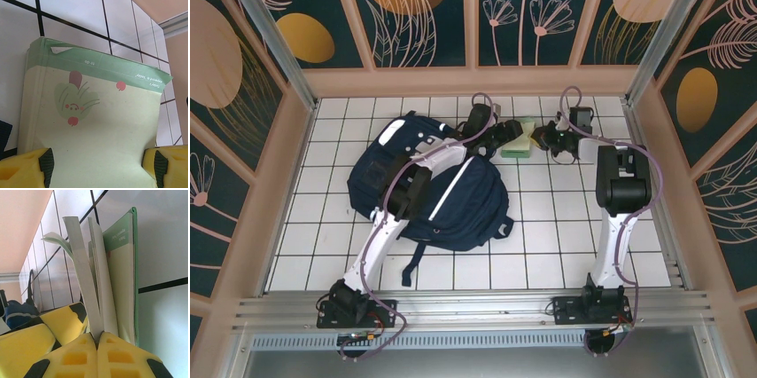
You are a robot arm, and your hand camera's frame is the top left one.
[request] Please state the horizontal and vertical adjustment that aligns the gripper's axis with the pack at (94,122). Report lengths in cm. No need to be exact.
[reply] 1 cm left; 1 cm up
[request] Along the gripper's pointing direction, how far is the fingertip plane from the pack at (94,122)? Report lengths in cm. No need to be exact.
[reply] 2 cm
